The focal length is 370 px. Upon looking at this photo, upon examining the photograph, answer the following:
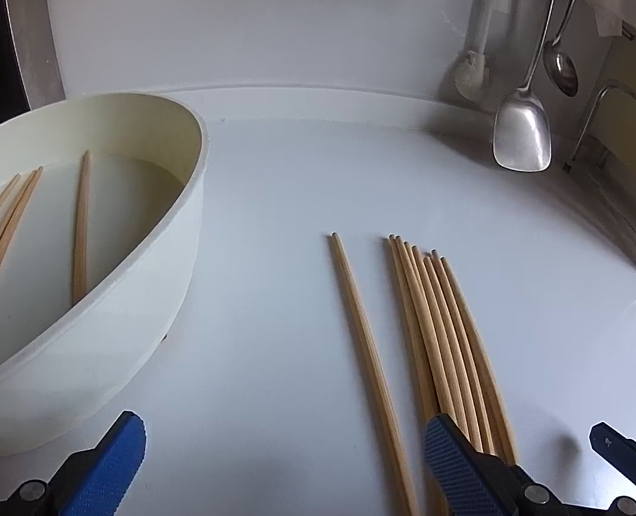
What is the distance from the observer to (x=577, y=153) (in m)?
0.415

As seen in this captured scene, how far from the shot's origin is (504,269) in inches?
10.00

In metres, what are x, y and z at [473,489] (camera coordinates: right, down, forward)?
(0.041, 0.055, 0.072)

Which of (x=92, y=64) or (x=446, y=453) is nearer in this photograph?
(x=446, y=453)

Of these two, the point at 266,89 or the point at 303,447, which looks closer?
the point at 303,447

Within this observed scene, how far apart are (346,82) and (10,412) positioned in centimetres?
41.9

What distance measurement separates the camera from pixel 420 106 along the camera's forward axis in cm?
40.1

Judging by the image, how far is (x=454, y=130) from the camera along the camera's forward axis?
423 millimetres

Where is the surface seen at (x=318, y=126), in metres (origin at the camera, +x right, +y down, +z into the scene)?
(0.002, -0.145, 0.387)

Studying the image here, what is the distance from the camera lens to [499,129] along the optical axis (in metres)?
0.346

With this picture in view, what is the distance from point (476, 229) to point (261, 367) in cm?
21.0

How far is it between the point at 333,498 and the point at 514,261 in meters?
0.223

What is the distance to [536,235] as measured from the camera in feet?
0.974

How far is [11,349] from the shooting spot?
13.4 centimetres

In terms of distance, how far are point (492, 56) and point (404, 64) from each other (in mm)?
115

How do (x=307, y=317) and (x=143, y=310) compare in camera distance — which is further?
(x=307, y=317)

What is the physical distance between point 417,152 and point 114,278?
0.340m

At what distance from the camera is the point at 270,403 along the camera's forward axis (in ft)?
0.531

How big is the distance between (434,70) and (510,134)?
116 millimetres

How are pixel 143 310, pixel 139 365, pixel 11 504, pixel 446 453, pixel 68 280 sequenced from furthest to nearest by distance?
pixel 68 280 > pixel 139 365 > pixel 143 310 > pixel 446 453 > pixel 11 504

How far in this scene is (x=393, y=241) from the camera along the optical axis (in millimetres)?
251

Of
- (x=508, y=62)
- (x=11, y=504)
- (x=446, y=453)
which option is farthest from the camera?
(x=508, y=62)

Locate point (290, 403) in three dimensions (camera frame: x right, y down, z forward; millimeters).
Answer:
(-12, 68, 163)
